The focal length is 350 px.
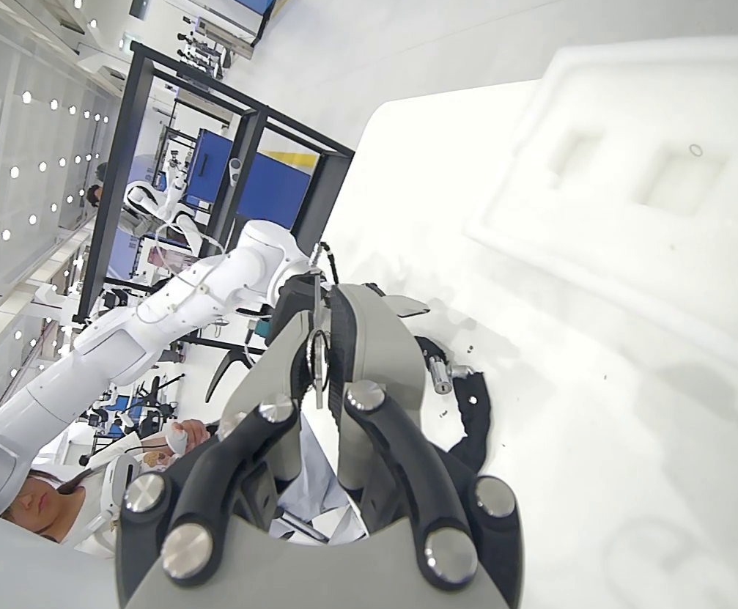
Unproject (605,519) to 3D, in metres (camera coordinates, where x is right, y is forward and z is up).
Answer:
(0.185, 0.275, -0.168)

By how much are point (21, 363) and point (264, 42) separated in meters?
6.72

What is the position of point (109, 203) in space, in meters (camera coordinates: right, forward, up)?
(-0.699, 0.865, 0.272)

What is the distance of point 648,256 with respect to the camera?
0.27 m

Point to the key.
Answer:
[316, 364]

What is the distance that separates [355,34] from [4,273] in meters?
5.79

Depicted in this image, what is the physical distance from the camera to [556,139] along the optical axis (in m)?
0.35

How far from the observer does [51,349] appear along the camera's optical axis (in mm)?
4965

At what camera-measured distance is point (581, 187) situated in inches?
12.60

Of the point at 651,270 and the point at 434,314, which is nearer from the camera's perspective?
the point at 651,270

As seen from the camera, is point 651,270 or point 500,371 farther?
point 500,371

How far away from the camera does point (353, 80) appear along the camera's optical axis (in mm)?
2447

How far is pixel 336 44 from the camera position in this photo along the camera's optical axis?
290.5cm

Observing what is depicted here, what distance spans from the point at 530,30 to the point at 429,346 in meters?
1.42

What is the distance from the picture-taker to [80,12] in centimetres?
441.3

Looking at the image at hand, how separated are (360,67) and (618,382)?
2718mm

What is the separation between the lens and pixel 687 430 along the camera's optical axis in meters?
0.25

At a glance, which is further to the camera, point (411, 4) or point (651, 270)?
point (411, 4)
